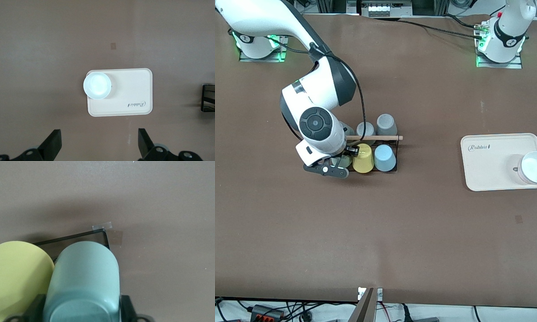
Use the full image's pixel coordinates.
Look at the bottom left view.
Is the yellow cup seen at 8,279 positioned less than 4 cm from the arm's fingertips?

no

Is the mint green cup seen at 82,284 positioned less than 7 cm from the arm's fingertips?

yes

